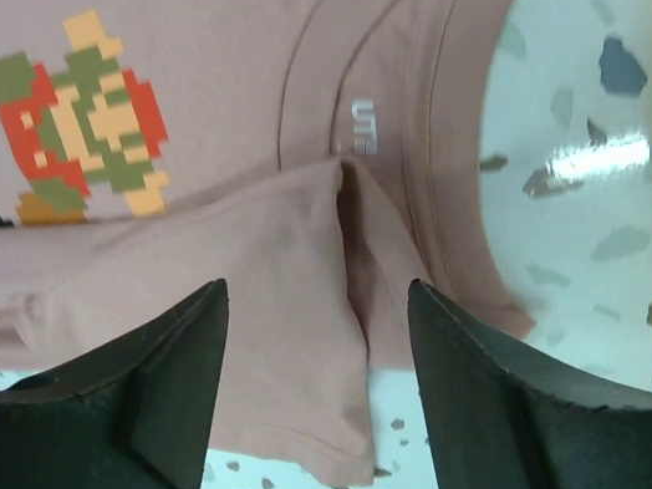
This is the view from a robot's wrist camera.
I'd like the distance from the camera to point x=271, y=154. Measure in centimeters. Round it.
About 21 centimeters.
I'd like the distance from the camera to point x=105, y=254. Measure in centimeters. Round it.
About 26 centimeters.
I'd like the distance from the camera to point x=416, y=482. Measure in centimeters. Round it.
About 27 centimeters.
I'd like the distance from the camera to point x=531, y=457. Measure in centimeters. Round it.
About 6 centimeters.
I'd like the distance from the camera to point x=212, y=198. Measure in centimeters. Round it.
About 23 centimeters.
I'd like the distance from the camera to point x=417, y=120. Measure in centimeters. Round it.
About 19 centimeters.
